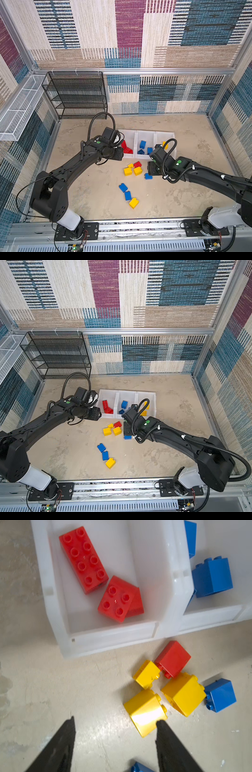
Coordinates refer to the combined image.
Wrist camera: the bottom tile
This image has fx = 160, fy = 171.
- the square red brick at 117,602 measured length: 4.5 cm
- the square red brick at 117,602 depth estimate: 18.1 cm
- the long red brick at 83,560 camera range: 18.5 cm
